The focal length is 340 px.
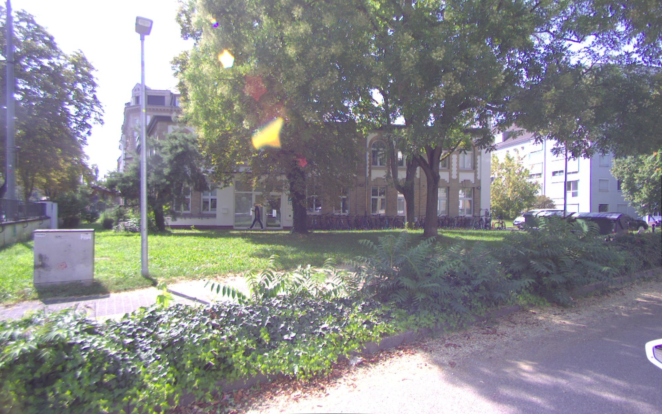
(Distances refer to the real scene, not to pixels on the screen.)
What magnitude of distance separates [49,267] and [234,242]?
687 centimetres

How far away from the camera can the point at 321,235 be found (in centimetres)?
1440

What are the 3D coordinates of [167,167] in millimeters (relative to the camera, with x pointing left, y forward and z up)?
(8478, 17277, 2065)

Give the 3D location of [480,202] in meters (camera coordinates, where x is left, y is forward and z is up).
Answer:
(-11.70, 27.07, 0.56)

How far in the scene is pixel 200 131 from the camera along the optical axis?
1260 cm

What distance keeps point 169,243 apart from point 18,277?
5.51m

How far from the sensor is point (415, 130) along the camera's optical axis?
6.28 meters

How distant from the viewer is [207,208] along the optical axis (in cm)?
2510

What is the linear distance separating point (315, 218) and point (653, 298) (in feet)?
61.8

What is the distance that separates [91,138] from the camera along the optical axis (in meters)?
29.6

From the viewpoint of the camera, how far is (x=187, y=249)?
9738 millimetres

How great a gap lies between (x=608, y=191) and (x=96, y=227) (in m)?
55.6

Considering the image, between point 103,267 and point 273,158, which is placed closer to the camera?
point 103,267

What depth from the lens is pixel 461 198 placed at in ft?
91.3

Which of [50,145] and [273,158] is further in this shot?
[50,145]

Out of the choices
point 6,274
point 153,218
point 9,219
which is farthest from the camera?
point 153,218

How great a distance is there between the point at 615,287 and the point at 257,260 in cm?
756

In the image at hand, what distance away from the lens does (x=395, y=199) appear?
26.8 meters

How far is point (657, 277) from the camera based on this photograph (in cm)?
763

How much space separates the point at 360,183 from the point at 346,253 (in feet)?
55.6

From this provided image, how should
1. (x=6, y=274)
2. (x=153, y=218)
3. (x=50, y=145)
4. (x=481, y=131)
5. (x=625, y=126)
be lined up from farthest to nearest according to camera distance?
(x=50, y=145)
(x=153, y=218)
(x=481, y=131)
(x=625, y=126)
(x=6, y=274)

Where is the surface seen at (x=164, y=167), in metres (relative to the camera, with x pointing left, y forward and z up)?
(8.62, 17.29, 2.08)

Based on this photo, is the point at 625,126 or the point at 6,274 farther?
the point at 625,126
